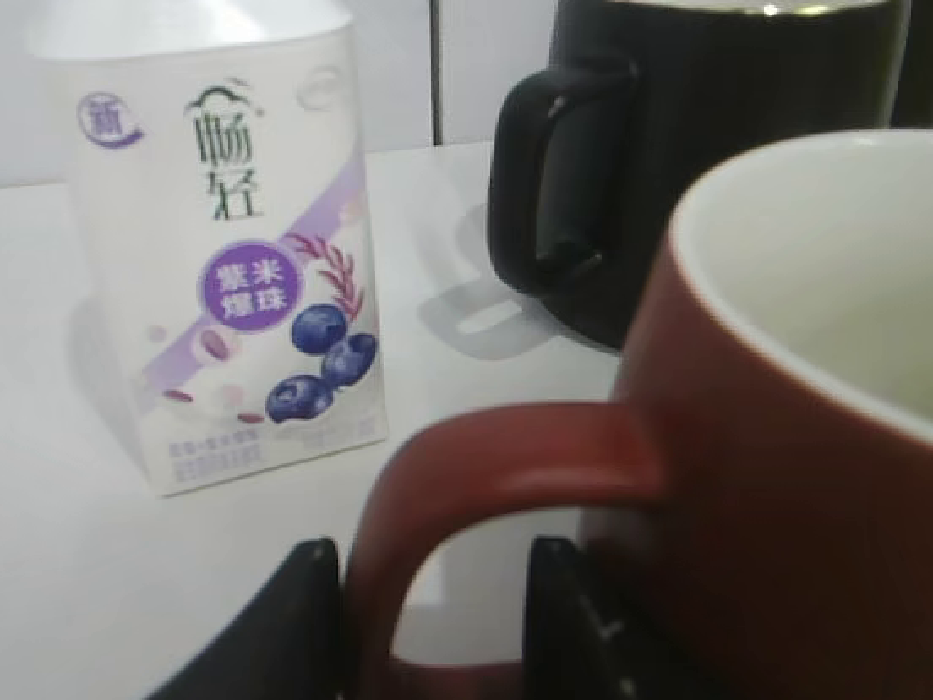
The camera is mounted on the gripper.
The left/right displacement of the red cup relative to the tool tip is 1.2in right.
